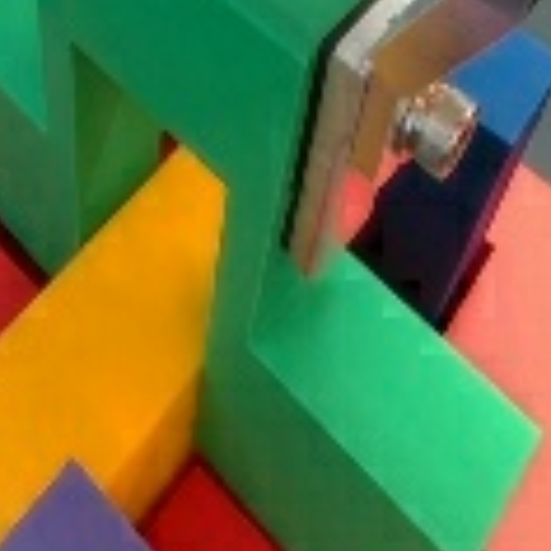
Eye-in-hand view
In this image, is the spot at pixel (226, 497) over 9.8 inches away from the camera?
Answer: No.
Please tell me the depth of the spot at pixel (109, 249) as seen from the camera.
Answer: 17.5 centimetres.
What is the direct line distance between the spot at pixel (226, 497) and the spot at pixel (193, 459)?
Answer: 1.3 centimetres.
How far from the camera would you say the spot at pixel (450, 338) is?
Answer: 21.3 centimetres.
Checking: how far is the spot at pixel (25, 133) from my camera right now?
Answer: 17.2 centimetres.
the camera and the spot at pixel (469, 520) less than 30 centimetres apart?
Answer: Yes.
